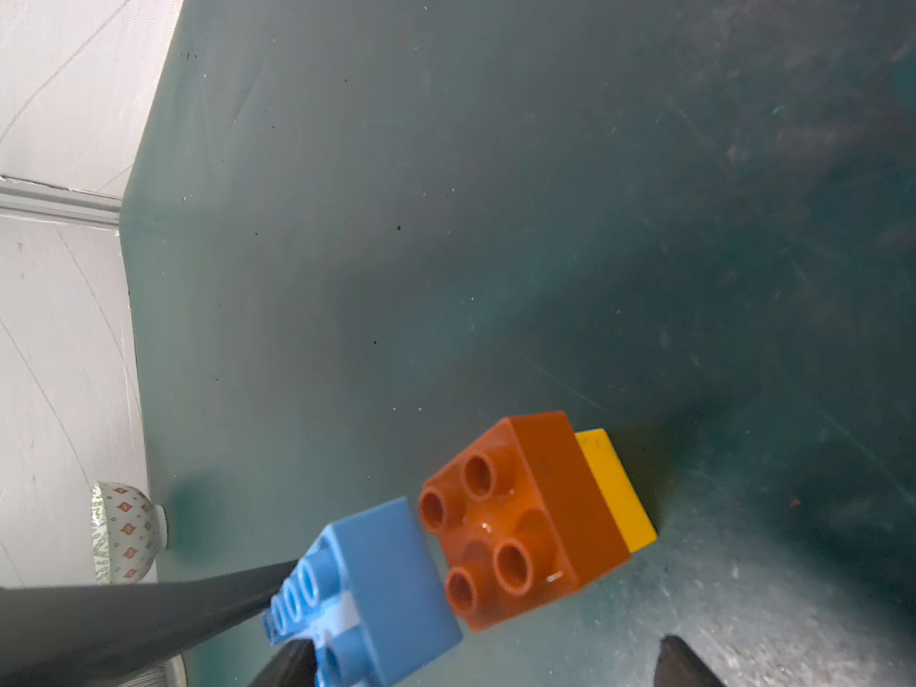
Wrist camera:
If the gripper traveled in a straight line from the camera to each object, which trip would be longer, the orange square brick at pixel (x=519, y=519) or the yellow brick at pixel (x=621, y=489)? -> The yellow brick.
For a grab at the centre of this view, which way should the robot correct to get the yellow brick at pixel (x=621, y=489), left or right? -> Right.
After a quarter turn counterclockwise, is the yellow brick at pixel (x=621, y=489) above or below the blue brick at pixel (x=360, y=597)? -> Above.
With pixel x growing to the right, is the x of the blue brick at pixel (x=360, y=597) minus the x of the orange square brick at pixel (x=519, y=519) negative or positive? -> Negative.
